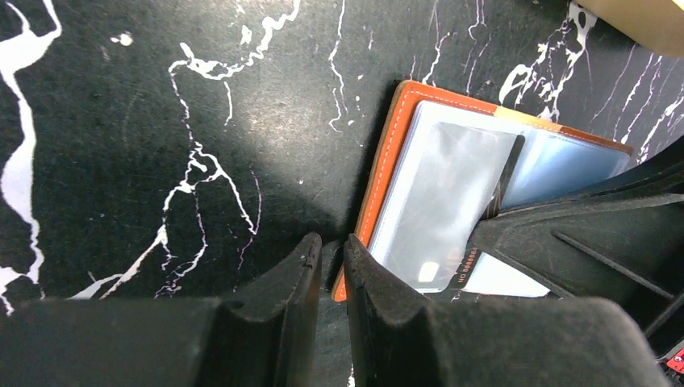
Camera distance of the surface at (33, 91)?
Answer: About 3.4 inches
Which is the far one, the surface at (80, 181) or the surface at (392, 251)?
Answer: The surface at (392, 251)
Give me the depth of the surface at (668, 164).
Answer: About 6.0 inches
